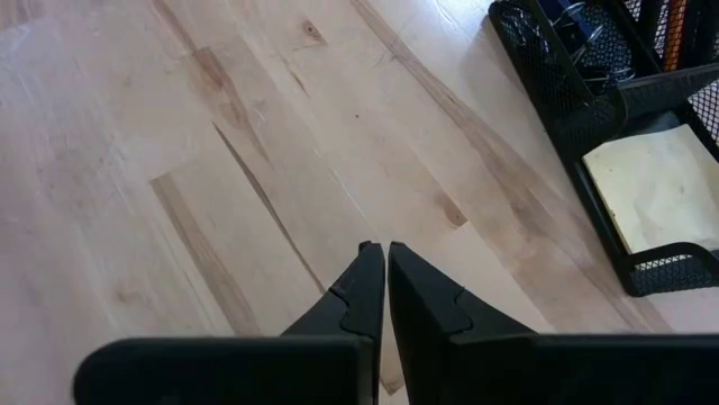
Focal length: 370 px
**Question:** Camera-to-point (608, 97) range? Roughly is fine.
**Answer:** 7 inches

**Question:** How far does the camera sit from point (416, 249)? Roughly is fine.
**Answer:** 8 inches

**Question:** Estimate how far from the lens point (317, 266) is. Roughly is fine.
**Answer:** 7 inches

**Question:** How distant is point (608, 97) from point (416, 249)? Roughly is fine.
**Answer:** 5 inches

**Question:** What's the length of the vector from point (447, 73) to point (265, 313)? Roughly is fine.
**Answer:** 7 inches

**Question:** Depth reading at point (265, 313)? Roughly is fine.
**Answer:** 7 inches

